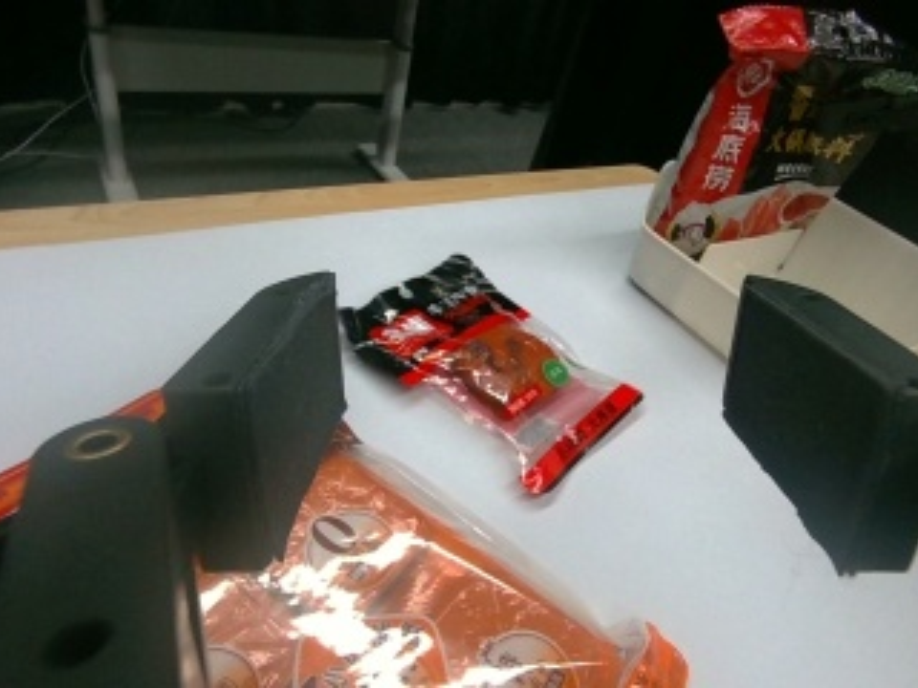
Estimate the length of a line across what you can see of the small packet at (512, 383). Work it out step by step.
Actual size ≈ 15.4 cm
Opposite edges: (391, 286), (590, 446)
Apparent size = √((590 − 391)² + (446 − 286)²) = 255 px
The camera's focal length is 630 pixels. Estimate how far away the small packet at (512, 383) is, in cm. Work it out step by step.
Distance = focal length × actual size ÷ apparent size = 630 × 15.4 ÷ 255 = 38.0 cm
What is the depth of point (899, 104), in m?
0.404
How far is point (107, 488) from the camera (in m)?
0.062
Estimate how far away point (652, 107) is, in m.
1.440
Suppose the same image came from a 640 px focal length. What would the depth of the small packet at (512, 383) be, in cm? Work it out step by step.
Distance = focal length × actual size ÷ apparent size = 640 × 15.4 ÷ 255 = 38.7 cm
